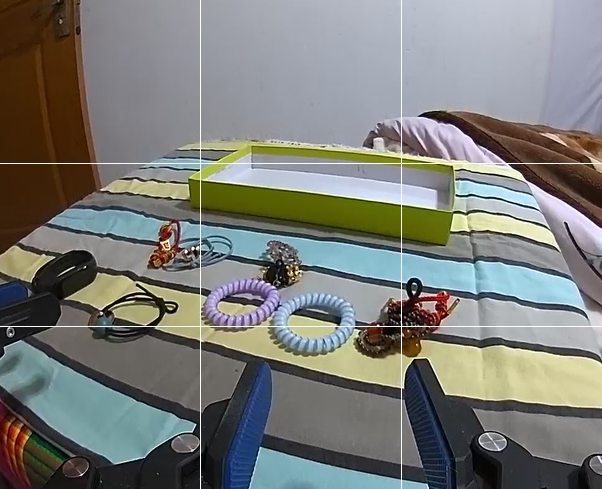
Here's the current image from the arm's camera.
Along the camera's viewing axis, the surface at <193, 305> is 26.9 centimetres out.
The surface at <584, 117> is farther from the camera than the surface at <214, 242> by 132.6 centimetres.
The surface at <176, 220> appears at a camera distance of 39.4 centimetres.
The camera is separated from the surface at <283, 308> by 25.1 centimetres.
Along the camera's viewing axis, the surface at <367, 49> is 136.4 centimetres out.
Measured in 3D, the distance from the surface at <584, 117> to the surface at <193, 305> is 235.1 centimetres.
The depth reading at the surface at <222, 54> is 127.8 centimetres.
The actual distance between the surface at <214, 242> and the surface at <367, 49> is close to 132.0 centimetres.
